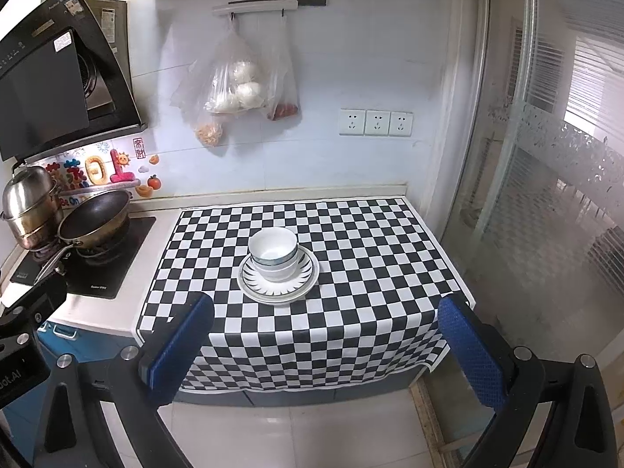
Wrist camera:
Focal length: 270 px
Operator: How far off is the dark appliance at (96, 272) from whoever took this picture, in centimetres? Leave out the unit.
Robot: 67.8
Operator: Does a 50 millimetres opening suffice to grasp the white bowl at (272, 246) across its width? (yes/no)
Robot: No.
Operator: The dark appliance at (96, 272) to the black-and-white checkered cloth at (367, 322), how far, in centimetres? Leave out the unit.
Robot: 90.3
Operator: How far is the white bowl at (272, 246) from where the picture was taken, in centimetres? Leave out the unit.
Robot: 68.1
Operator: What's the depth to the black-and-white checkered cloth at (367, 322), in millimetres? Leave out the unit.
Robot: 636
